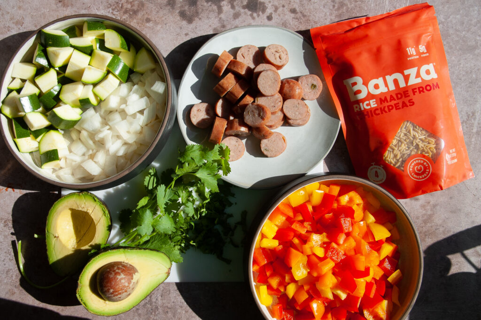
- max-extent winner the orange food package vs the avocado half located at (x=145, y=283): orange food package
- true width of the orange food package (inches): 5.5
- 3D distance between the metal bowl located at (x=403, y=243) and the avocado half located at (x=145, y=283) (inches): 11.2
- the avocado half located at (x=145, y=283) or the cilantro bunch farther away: cilantro bunch
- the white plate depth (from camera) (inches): 18.4
